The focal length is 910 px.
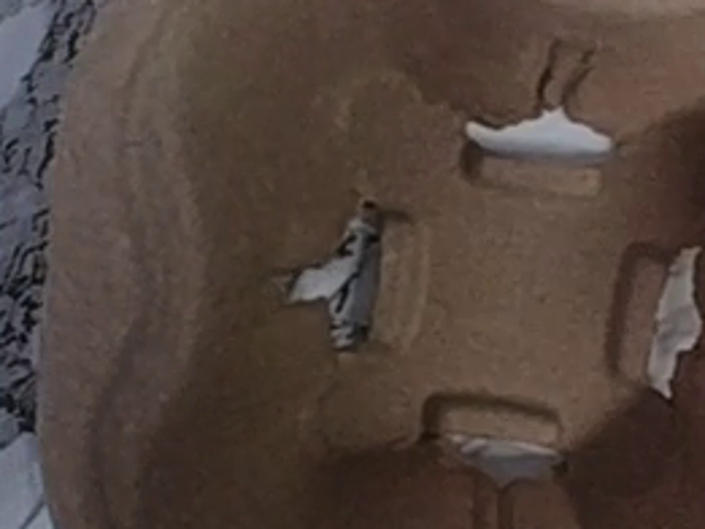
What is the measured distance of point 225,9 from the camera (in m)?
0.091

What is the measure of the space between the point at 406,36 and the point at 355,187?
2.6 cm

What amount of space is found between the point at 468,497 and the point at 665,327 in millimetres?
39

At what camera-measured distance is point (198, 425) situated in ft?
0.339

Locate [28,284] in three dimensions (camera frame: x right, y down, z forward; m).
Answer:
(-0.051, 0.003, 0.138)

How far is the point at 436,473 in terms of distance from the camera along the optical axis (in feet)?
0.421

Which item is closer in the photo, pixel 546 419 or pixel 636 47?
pixel 636 47

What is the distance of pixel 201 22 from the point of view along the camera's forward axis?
9.1 cm

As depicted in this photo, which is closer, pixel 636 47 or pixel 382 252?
pixel 636 47

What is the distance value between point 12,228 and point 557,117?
0.278ft

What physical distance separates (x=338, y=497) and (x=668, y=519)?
46 mm

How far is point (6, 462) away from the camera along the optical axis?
0.142m

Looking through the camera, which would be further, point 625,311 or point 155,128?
point 625,311

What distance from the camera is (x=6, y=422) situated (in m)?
0.141

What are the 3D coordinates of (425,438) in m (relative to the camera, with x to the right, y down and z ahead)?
(0.011, 0.026, 0.133)

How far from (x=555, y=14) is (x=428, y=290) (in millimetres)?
51

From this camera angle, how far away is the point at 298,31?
0.103 metres

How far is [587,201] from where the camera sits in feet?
0.416

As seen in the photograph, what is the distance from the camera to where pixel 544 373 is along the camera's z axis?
13.0 cm

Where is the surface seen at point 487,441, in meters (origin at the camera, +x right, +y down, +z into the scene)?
(0.020, 0.026, 0.133)

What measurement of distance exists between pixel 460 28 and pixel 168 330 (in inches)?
1.87
